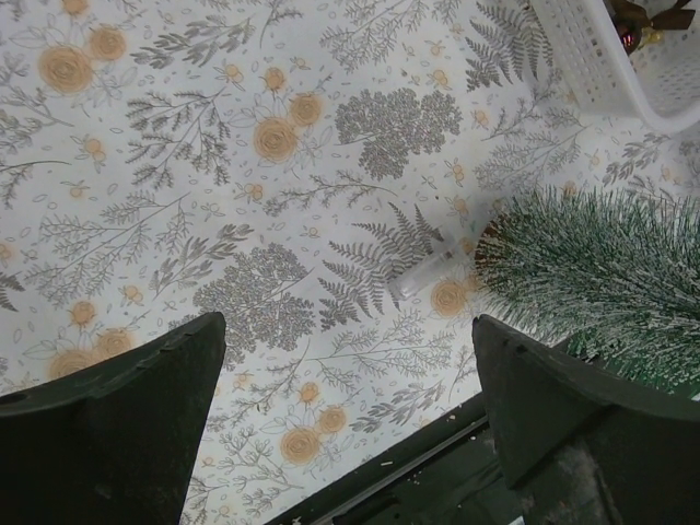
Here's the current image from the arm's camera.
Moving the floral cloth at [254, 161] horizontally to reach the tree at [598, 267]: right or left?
right
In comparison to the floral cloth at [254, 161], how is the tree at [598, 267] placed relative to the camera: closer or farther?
closer
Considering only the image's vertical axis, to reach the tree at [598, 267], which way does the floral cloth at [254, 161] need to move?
down
